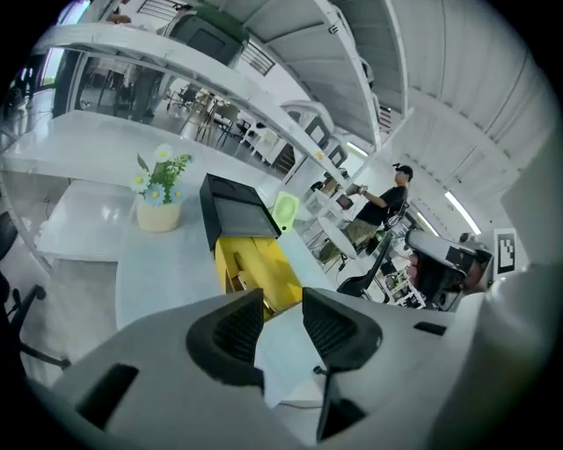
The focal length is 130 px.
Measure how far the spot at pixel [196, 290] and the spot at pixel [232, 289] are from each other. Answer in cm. About 7.5 cm.
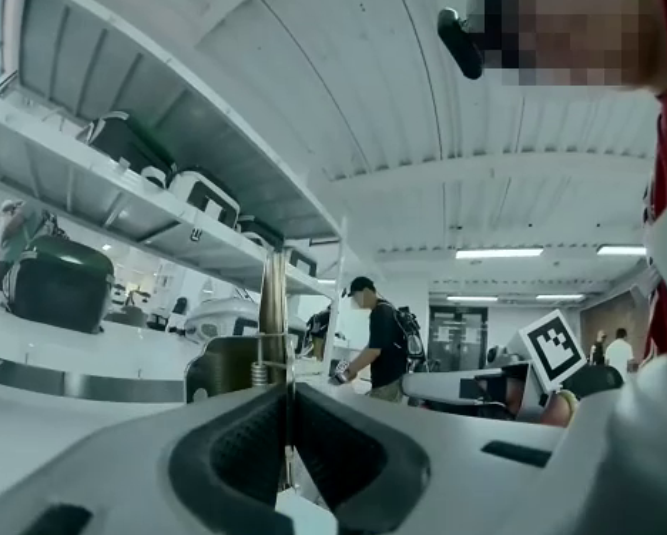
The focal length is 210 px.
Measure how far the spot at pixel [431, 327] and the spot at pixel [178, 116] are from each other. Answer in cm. About 656.0 cm.
